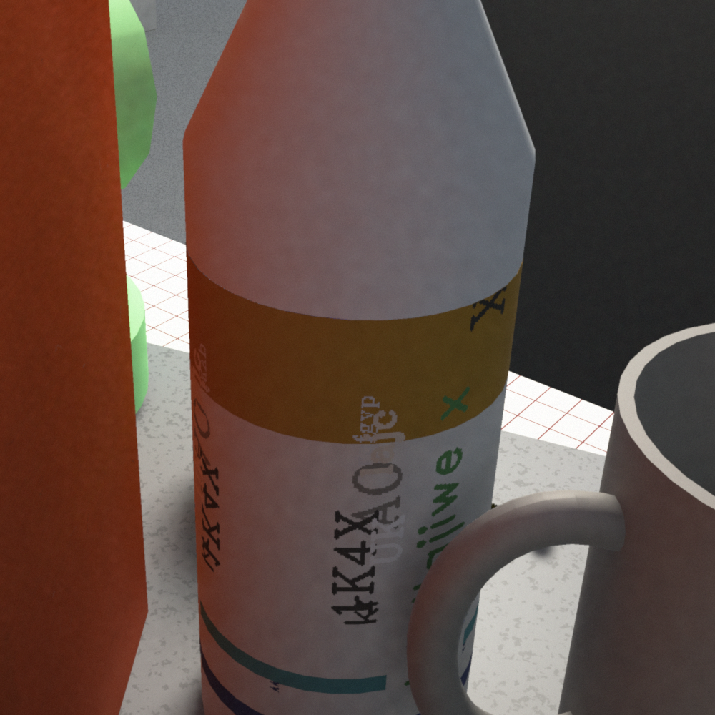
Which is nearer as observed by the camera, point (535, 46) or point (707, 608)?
point (707, 608)

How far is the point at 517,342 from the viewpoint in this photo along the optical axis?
758 mm

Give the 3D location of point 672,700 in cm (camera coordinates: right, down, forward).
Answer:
(5.6, 6.1, 20.5)

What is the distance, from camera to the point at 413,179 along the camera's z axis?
18.4 centimetres

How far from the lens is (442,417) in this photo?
0.209 metres

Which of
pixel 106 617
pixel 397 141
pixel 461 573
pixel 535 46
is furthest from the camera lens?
pixel 535 46

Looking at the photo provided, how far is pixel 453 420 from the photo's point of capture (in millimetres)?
211

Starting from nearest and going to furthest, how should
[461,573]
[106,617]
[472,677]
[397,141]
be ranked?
[397,141] → [461,573] → [106,617] → [472,677]

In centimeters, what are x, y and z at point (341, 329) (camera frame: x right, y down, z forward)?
(-0.3, -0.5, 19.5)

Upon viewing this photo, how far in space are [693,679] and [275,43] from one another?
0.129 metres

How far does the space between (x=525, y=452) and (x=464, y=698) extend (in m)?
0.153

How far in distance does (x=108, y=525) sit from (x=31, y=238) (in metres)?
0.086

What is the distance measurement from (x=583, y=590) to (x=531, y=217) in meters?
0.502

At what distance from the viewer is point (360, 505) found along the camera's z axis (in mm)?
214

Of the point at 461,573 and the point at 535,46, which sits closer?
the point at 461,573

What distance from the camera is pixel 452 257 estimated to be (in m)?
0.192

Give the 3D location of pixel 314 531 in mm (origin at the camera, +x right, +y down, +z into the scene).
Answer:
(-8, 33, 217)

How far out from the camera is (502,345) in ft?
0.706

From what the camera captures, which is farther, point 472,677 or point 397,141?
point 472,677

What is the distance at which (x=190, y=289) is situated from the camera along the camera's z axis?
215 mm

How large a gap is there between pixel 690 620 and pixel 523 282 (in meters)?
0.551

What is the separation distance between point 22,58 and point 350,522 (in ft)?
0.327

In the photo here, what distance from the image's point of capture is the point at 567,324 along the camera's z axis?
2.391 ft
